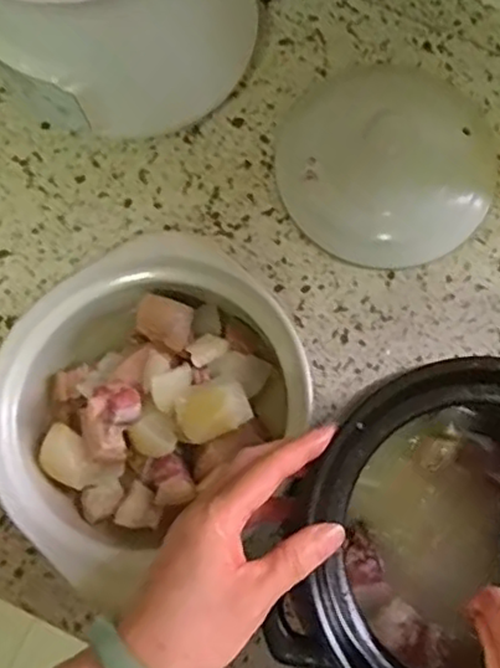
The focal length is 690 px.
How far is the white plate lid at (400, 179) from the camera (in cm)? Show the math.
Edges: (274, 166), (498, 166)
True size ≈ 18.7 cm
Apparent size = 498 - 274 = 224 px
Depth = focal length * true size / apparent size = 690 * 18.7 / 224 = 57.6 cm
